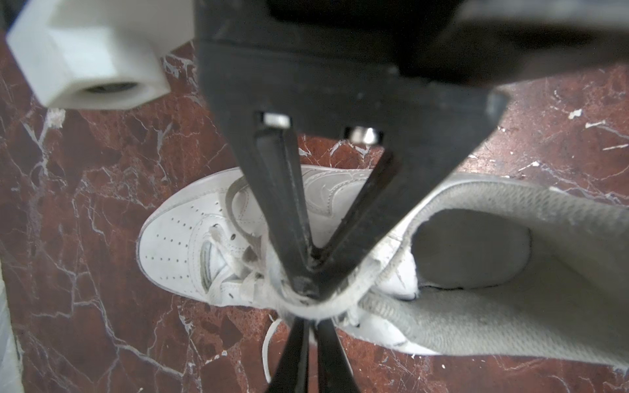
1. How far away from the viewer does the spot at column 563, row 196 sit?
85 mm
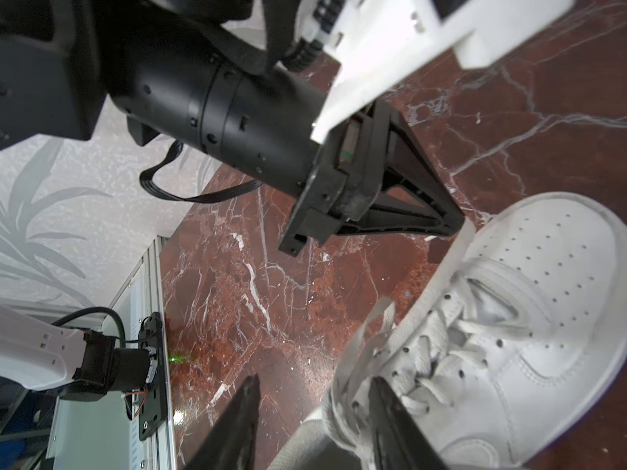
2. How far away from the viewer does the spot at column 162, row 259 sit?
617 mm
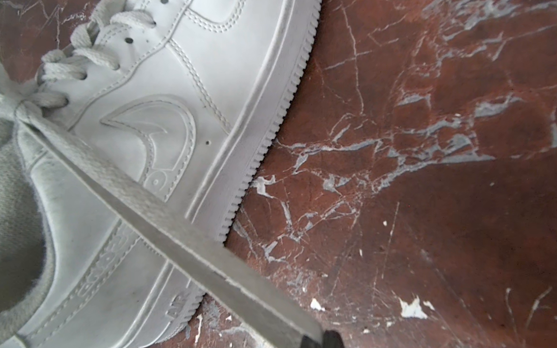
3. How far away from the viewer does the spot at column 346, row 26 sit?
182 mm
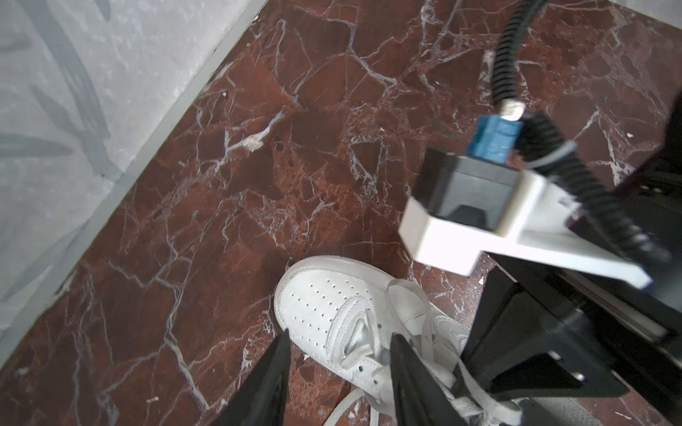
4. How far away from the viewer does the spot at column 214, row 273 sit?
271 mm
